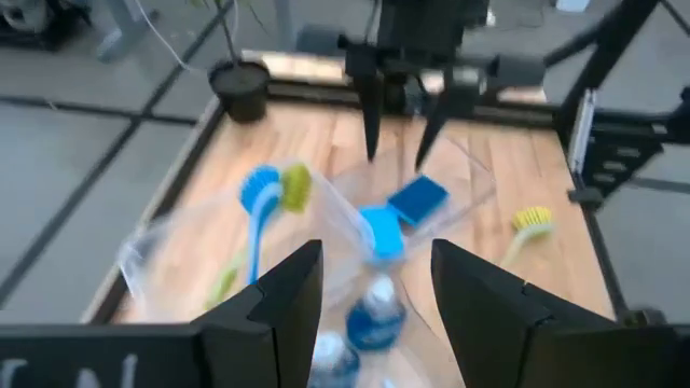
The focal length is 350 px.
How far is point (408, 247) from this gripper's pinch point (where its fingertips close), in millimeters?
477

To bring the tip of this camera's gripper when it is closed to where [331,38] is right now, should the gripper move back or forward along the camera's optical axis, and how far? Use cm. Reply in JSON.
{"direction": "forward", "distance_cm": 15.4}

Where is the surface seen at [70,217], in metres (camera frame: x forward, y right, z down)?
(1.597, -1.282, 0.091)

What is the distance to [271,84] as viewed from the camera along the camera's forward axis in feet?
2.639

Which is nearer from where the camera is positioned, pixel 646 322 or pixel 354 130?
pixel 646 322

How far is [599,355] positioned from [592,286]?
24.31 inches

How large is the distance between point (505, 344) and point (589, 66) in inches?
29.35

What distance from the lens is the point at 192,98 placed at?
2.159 meters

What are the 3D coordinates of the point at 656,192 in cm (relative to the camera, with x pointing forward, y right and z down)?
(175.8, 157.0, -2.6)

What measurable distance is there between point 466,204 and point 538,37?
107.65 inches

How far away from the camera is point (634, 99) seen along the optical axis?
222.7 centimetres

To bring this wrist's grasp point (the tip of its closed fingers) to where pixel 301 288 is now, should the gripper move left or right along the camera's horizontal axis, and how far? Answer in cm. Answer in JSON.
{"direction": "left", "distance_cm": 2.0}

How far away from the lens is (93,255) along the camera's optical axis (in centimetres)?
147.6

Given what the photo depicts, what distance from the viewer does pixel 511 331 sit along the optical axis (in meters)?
0.063

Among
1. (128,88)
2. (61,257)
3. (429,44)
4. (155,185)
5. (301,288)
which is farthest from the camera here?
(128,88)

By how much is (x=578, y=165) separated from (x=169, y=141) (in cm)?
190.9

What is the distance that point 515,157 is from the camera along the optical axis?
27.64 inches

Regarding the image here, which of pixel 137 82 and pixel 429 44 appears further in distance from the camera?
pixel 137 82

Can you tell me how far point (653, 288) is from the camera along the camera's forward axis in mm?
1422

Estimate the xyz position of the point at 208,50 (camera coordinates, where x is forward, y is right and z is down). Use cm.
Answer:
(250.0, -100.4, -106.3)

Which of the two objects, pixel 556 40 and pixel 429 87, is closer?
pixel 429 87

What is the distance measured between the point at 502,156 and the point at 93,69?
2702mm

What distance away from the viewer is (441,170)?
677 mm

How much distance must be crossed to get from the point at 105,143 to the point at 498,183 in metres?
2.052

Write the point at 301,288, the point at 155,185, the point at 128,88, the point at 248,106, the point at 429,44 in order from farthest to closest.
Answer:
the point at 128,88 → the point at 155,185 → the point at 248,106 → the point at 429,44 → the point at 301,288

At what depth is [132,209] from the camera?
1.632m

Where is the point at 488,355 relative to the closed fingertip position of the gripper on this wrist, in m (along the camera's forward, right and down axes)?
(-0.038, 0.019, 0.014)
